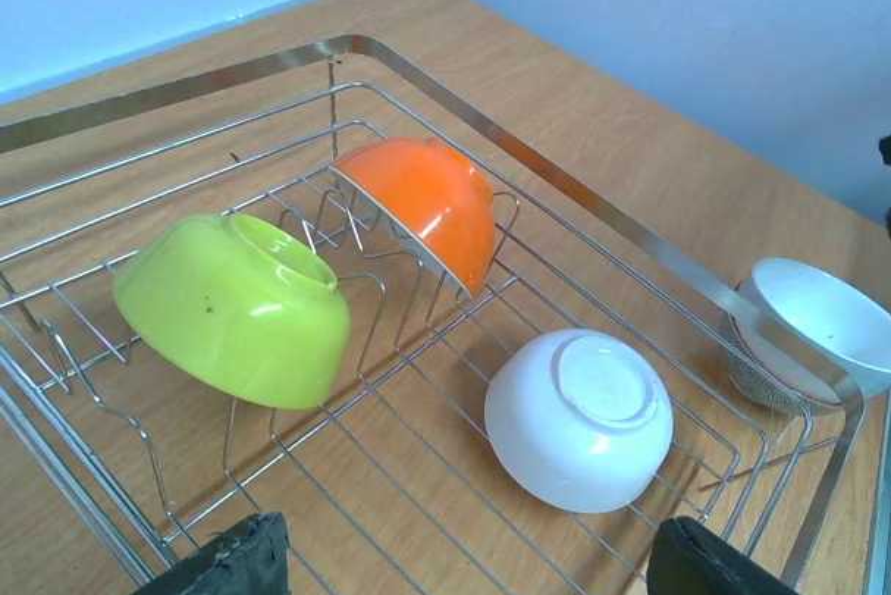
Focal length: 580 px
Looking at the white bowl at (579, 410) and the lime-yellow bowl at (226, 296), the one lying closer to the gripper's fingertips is the lime-yellow bowl.
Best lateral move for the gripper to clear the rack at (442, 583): right.
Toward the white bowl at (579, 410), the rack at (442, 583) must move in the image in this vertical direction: up.
